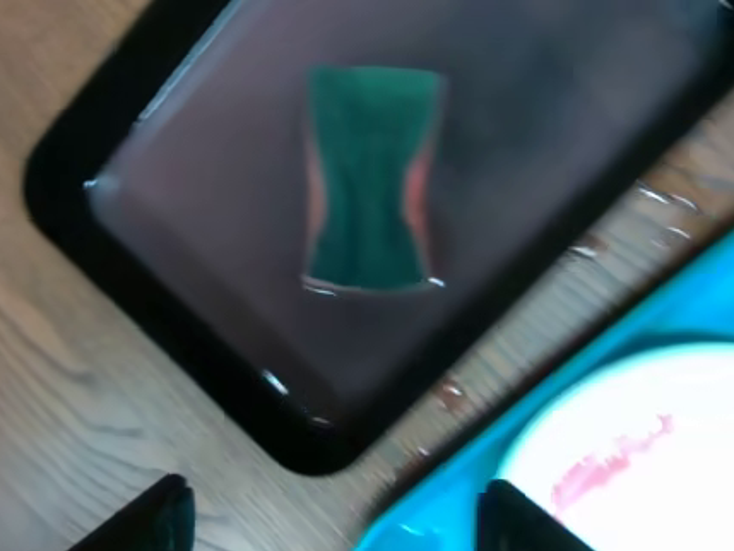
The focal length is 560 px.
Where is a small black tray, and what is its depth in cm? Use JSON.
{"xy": [129, 291], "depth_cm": 24.4}
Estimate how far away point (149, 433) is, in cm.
28.1
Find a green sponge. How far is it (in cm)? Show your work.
Pixel: (372, 180)
Edge pixels: (375, 67), (375, 290)
Apparent size = 290 - 67 = 223 px
Real size ~ 8.9 cm
Depth = focal length * real size / apparent size = 560 * 8.9 / 223 = 22.3 cm
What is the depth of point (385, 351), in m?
0.261
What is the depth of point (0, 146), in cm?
27.2
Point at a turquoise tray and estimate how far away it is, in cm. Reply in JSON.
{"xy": [437, 531], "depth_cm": 26.8}
